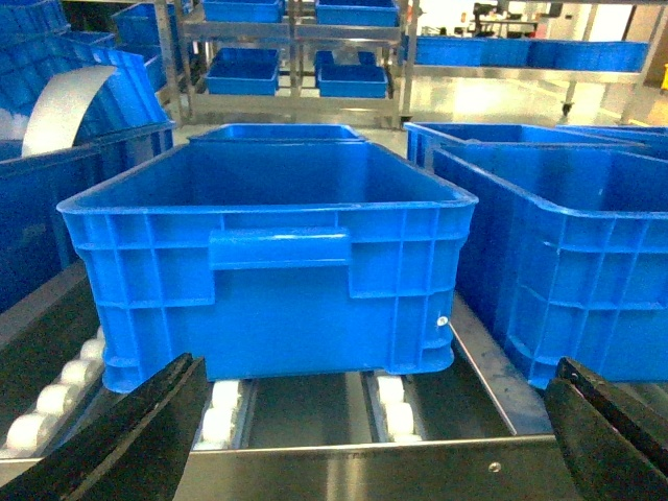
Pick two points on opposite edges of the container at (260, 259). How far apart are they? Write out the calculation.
True size ≈ 28.8 cm
Edges: (88, 271), (459, 247)
Size in the image = sqrt((459 - 88)^2 + (271 - 247)^2) = 372 px
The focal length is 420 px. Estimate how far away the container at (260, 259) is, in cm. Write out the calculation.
Depth = focal length * true size / size in the image = 420 * 28.8 / 372 = 32.5 cm
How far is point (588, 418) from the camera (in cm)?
8.6
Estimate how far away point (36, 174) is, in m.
0.503
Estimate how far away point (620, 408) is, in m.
0.080
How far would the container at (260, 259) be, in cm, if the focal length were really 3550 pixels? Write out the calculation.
Depth = focal length * true size / size in the image = 3550 * 28.8 / 372 = 274.8 cm
